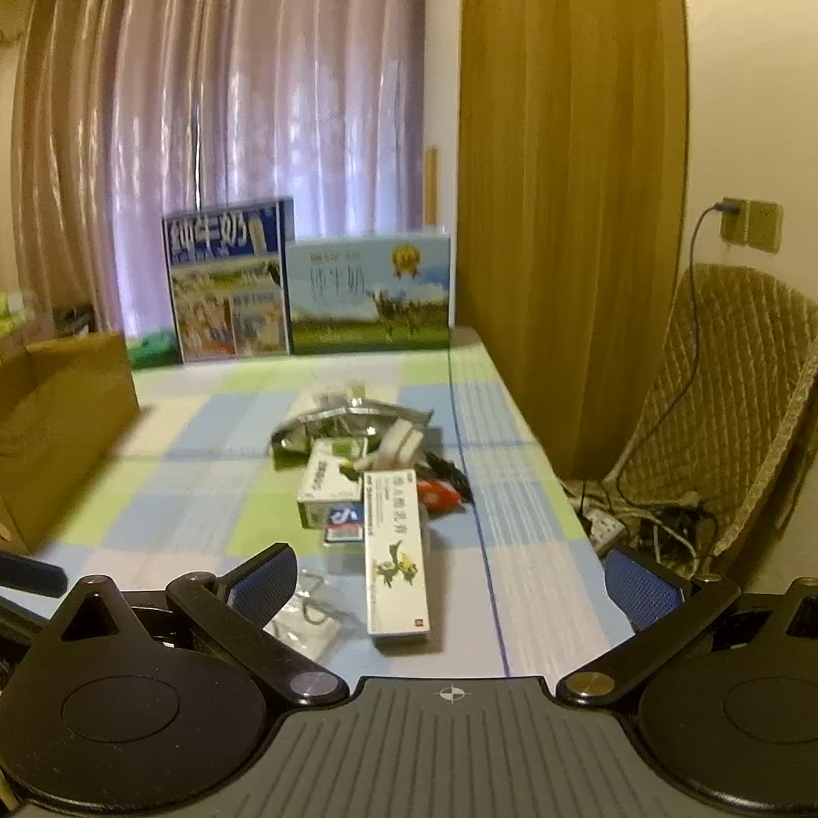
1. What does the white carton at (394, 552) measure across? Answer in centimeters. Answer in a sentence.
The true width of the white carton at (394, 552) is 4.1 centimeters.
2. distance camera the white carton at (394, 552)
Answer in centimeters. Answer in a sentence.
Seen from the camera, the white carton at (394, 552) lies at a depth of 32.0 centimeters.
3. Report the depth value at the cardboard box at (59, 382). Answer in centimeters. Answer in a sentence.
Along the camera's viewing axis, the cardboard box at (59, 382) is 39.5 centimeters out.
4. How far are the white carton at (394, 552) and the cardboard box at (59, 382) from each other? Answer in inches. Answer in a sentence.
The real-world distance between the white carton at (394, 552) and the cardboard box at (59, 382) is approximately 17.2 inches.
